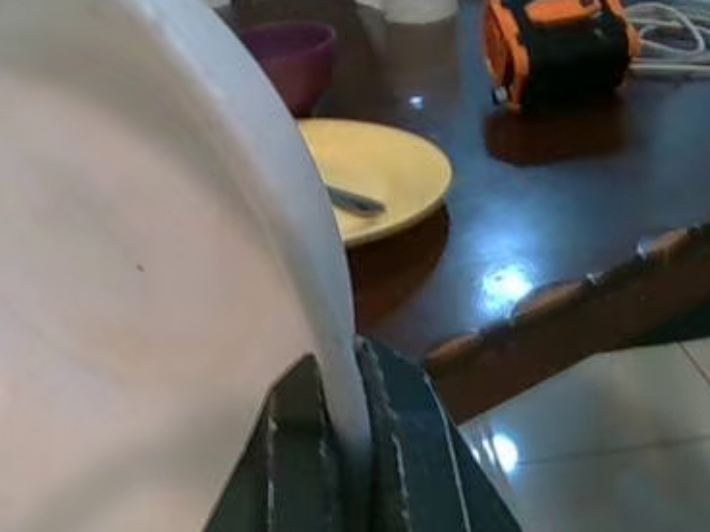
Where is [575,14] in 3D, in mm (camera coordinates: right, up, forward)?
(154, 178, 573)

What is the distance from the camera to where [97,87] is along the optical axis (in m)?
0.116

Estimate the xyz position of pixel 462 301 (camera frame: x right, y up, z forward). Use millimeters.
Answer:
(50, -17, 385)

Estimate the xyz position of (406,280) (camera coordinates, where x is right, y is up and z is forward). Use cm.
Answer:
(2.5, -0.7, 40.5)

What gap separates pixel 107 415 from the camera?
0.146 metres

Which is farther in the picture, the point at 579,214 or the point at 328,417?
the point at 579,214

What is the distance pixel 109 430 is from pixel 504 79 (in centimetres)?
48.8

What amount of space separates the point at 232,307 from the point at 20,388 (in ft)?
0.192

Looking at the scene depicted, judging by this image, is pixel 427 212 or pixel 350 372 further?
pixel 427 212

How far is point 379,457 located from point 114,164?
0.070 m

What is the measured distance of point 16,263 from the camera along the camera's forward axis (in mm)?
144

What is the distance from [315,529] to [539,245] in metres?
0.366

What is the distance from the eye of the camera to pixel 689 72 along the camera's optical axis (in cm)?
59.4

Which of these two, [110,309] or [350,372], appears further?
[110,309]

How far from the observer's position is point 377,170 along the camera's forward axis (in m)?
0.493

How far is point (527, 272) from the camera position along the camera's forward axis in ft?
1.320

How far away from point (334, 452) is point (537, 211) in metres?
0.390

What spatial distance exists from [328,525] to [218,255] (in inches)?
2.26

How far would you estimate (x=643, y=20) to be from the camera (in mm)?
688

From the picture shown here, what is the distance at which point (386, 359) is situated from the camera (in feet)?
0.300

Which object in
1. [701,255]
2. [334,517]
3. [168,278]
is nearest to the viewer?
[334,517]

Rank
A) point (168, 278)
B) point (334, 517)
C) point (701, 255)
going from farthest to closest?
1. point (701, 255)
2. point (168, 278)
3. point (334, 517)

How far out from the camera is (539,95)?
56.7 centimetres
